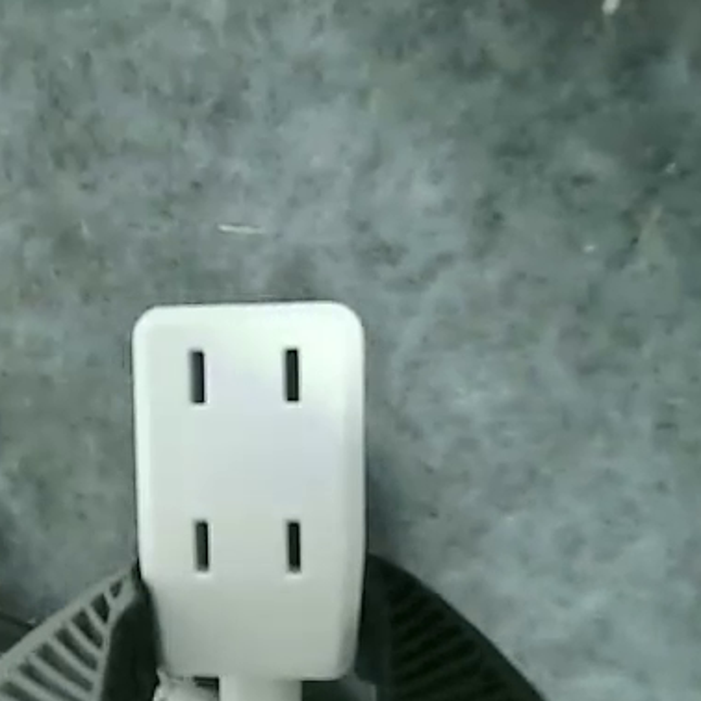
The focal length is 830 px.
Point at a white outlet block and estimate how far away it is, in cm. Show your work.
Position in the image: (247, 494)
Endpoints: (248, 305), (248, 679)
Span in pixels = 679 - 305 = 374 px
Actual span ≈ 4.9 cm
Depth = focal length × actual span / span in pixels = 830 × 4.9 / 374 = 10.9 cm
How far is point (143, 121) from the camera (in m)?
0.126
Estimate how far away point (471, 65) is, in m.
0.116
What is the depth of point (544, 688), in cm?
12.4
